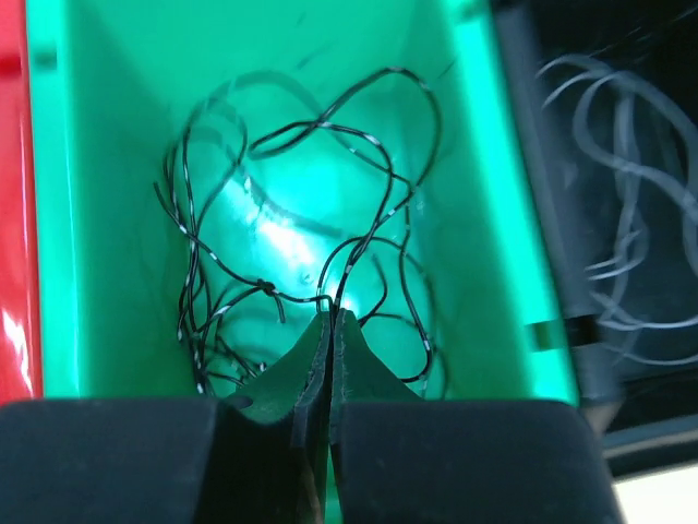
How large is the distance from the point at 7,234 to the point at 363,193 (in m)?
0.12

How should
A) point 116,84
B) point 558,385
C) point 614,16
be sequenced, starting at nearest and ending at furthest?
point 558,385
point 116,84
point 614,16

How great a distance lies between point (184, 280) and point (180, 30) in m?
0.09

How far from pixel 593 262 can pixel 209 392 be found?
16.8cm

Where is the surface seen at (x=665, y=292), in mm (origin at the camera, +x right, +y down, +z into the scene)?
(134, 12, 181)

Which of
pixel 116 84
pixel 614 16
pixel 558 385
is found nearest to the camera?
pixel 558 385

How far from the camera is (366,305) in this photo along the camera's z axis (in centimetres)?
17.9

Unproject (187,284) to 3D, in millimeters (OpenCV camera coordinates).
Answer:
(-66, 8, 174)

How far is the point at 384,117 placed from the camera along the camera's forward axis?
0.19 m

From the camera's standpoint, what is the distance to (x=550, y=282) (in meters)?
0.11

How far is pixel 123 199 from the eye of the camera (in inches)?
5.13

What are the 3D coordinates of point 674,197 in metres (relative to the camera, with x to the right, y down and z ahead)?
(0.143, -0.030, 0.188)

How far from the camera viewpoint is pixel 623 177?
0.19 m

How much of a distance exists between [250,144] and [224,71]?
33 millimetres

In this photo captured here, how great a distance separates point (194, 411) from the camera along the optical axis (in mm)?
33

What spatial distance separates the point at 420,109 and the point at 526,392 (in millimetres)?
104

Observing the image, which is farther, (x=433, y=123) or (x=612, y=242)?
(x=612, y=242)

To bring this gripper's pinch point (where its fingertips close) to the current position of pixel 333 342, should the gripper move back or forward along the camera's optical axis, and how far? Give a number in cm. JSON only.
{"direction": "back", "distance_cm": 3.8}

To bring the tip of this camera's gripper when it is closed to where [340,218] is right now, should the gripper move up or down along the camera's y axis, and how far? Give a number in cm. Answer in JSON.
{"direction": "up", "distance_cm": 3.9}

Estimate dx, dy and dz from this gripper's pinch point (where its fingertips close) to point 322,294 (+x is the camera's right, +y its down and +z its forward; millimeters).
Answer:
(-7, -7, 29)

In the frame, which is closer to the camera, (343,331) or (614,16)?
(343,331)

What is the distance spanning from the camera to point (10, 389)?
9.9 cm

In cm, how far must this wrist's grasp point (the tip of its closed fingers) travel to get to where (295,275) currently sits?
3.9

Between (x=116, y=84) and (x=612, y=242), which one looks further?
(x=612, y=242)

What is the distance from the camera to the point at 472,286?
131 mm

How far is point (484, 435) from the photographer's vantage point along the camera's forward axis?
32 mm

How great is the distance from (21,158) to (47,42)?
0.03m
